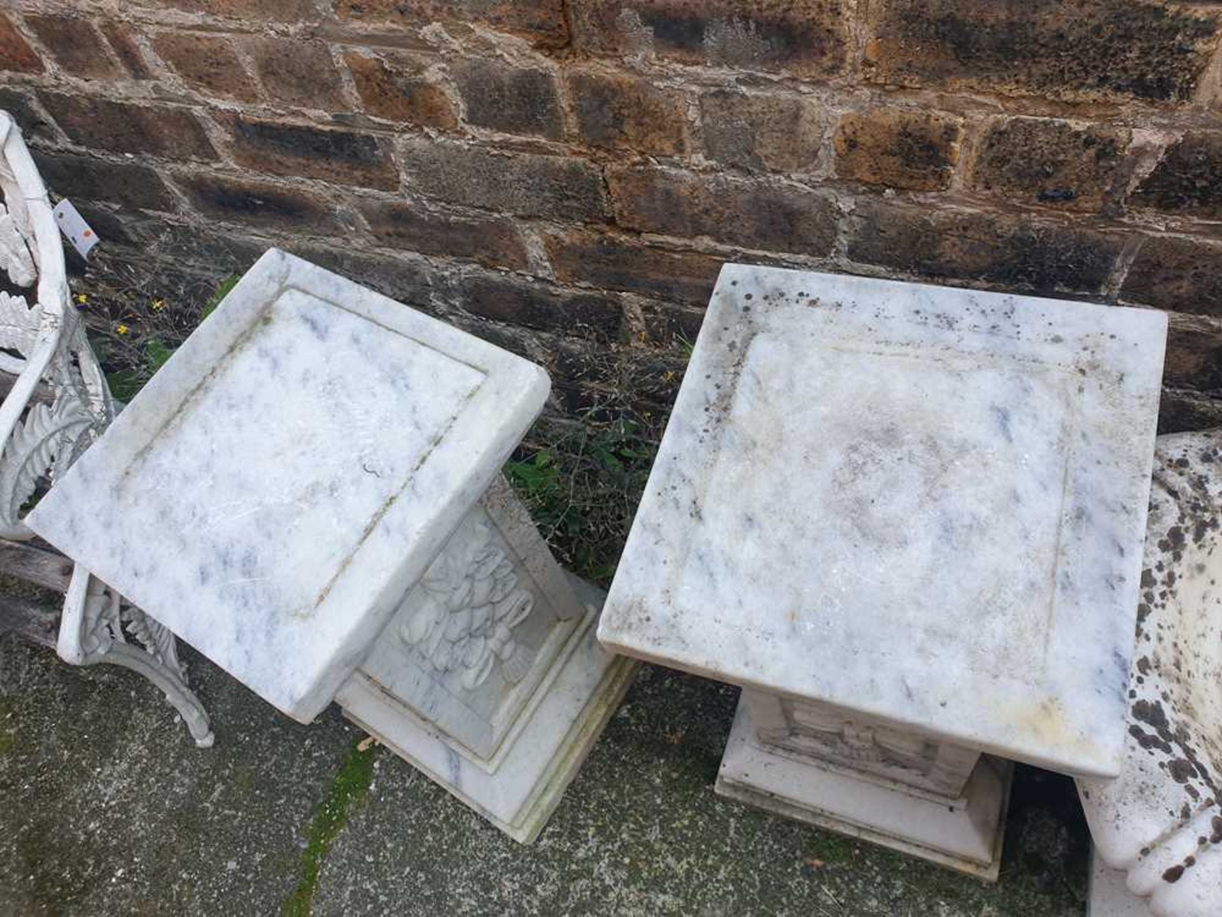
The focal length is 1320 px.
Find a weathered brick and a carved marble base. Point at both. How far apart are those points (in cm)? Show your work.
Weathered brick: pixel (980, 248), depth: about 118.1 cm
Carved marble base: pixel (870, 801), depth: about 128.0 cm
Gap in the image plane: about 52.6 cm
Depth gap = 128.0 - 118.1 = 9.9 cm
Straight-line distance = sqrt(gap in the image plane^2 + depth gap^2) = sqrt(52.6^2 + 9.9^2) = 53.5 cm
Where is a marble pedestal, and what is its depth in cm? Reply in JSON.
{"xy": [352, 533], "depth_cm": 100.6}
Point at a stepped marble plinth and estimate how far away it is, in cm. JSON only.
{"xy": [902, 544], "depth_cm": 94.8}
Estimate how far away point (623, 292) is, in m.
1.40
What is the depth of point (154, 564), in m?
1.02
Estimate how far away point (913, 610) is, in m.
0.93
